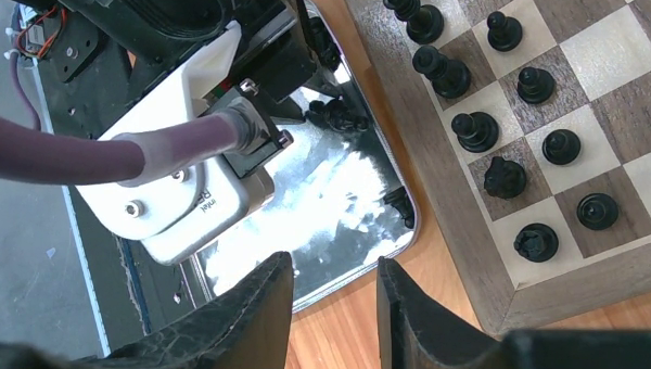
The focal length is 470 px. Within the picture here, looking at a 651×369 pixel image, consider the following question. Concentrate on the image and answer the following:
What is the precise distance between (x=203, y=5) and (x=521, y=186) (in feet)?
0.503

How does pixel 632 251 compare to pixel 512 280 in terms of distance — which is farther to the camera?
pixel 512 280

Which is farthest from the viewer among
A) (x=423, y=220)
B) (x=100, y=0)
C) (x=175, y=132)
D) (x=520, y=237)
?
(x=423, y=220)

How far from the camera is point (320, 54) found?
30.1cm

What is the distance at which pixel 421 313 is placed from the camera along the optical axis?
0.302 feet

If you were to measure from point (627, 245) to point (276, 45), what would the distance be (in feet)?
0.537

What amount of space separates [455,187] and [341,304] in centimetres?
11.0

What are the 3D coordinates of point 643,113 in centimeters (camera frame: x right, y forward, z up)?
(13.2, 18.6, 3.0)

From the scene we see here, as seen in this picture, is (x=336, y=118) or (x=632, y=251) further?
(x=336, y=118)

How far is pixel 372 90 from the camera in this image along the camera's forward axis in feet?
0.935

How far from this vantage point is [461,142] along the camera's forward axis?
22.3cm

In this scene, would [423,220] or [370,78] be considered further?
[370,78]

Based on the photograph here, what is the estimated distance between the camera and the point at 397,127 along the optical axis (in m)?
0.250

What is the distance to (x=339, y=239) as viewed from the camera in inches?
11.30

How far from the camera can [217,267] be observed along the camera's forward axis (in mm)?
345

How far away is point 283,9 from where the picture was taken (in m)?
0.172

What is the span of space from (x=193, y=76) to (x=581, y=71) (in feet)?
0.534

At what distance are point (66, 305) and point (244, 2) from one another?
394mm

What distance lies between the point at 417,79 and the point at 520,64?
0.052m

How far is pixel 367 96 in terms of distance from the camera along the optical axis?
28.6 cm

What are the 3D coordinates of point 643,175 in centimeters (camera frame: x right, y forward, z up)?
(13.2, 18.5, 0.4)

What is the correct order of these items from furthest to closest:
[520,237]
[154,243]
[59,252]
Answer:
[59,252], [520,237], [154,243]

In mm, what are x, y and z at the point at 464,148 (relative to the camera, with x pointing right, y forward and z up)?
(67, 223, 17)
